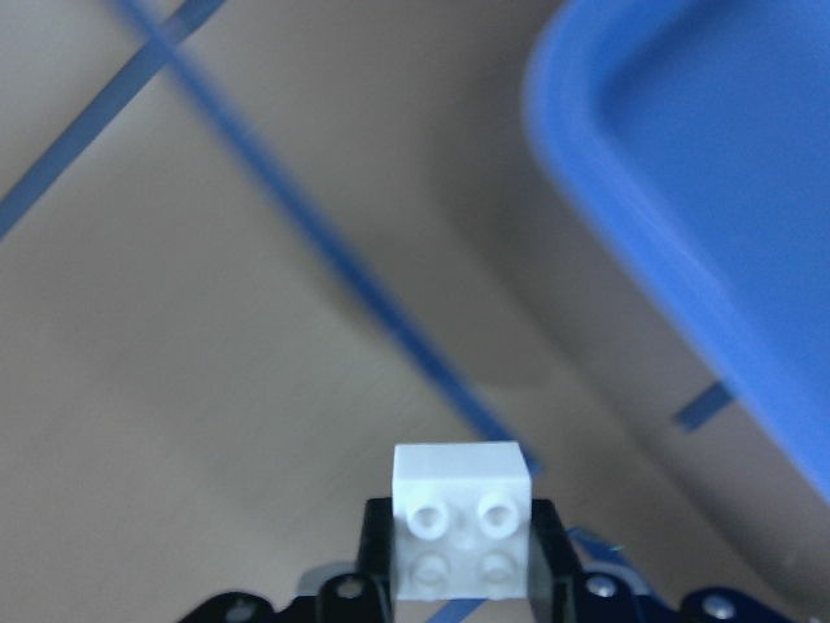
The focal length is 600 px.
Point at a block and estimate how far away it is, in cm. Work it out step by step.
Location: (459, 493)
Opposite edges: (460, 444), (463, 597)
Size in pixels = √((463 - 460)² + (597 - 444)²) = 153 px
True size ≈ 3.7 cm
Distance from the camera = focal length · true size / size in pixels = 600 · 3.7 / 153 = 14.5 cm
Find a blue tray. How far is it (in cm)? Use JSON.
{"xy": [678, 113], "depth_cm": 21.9}
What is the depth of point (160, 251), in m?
0.240
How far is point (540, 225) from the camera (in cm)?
23.0
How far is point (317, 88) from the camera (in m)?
0.227
